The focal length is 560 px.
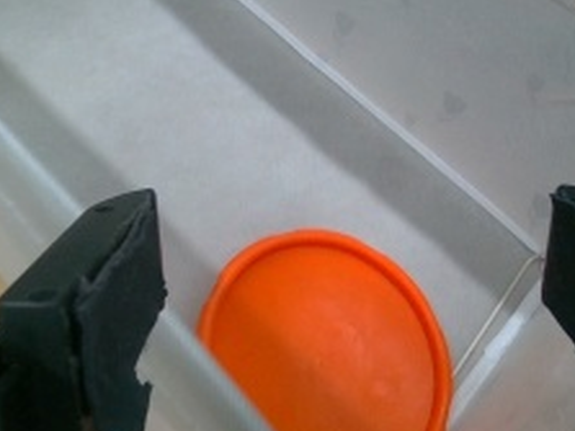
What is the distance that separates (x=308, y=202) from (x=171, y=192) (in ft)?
0.30

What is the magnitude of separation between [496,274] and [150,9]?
0.33m

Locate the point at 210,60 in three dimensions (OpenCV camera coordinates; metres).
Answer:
(-0.059, -0.118, 0.424)

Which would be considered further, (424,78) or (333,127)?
(333,127)

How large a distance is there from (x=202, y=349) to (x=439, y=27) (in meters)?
0.29

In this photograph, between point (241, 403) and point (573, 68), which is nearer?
point (241, 403)

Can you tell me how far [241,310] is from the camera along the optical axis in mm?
326

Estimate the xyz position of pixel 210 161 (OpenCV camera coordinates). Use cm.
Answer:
(-5.2, -3.7, 38.2)

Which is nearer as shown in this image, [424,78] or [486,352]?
[486,352]

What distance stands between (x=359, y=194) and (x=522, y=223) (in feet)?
0.38

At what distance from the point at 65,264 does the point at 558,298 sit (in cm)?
7.9

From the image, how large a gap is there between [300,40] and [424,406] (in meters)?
0.29

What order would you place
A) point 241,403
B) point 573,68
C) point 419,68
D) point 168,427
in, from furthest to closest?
point 419,68, point 573,68, point 168,427, point 241,403

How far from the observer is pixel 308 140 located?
0.40 m

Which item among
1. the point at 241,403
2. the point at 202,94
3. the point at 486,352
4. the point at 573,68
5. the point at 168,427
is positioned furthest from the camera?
the point at 202,94

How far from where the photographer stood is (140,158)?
373 mm

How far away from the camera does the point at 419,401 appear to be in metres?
0.32

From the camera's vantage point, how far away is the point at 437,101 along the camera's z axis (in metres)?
0.39

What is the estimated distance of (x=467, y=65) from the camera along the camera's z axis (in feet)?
1.16

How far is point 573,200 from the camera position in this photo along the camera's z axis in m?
0.09

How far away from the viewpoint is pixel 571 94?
316mm

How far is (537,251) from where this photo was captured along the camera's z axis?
15.31 inches

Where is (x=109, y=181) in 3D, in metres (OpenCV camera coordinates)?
(-0.113, -0.022, 0.362)
